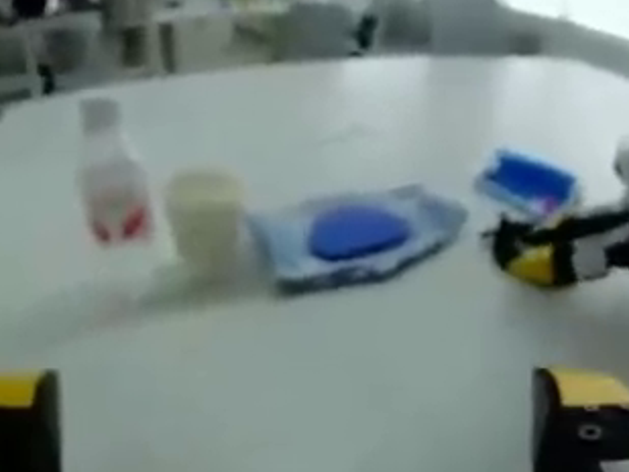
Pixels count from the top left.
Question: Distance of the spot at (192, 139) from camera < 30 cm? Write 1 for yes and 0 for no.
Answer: 0

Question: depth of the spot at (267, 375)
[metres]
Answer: 0.293 m.

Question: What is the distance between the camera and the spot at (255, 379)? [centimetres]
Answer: 28.9 cm.

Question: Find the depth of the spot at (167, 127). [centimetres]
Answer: 71.4 cm.

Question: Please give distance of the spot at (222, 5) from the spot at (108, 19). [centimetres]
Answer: 122.9 cm.

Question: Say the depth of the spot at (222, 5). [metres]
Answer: 3.210 m.

